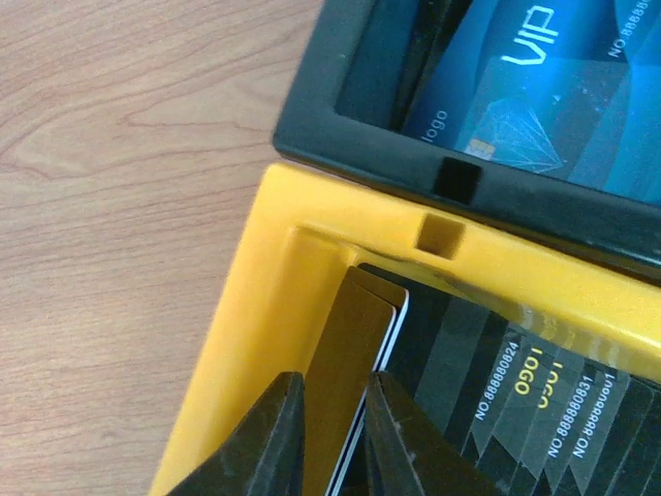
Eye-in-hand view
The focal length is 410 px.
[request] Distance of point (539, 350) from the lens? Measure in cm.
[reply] 13.0 cm
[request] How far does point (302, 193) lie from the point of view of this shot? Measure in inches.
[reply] 3.8 in
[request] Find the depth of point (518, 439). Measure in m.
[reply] 0.130 m
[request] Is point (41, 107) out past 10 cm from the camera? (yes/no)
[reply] Yes
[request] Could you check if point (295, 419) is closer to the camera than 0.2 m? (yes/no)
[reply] Yes
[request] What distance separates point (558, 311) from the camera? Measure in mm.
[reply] 82 mm
